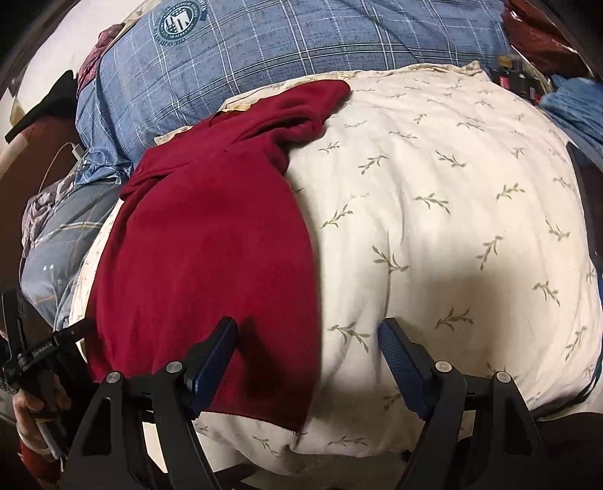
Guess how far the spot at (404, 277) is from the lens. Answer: Depth: 4.6 in.
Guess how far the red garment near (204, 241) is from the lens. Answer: Depth: 6.4 in.
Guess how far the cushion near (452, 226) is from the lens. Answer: Depth: 4.6 in.
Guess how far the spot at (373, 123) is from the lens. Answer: Depth: 7.6 in.
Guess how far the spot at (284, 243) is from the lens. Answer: Depth: 5.5 in.
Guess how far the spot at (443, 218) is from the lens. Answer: Depth: 4.7 in.
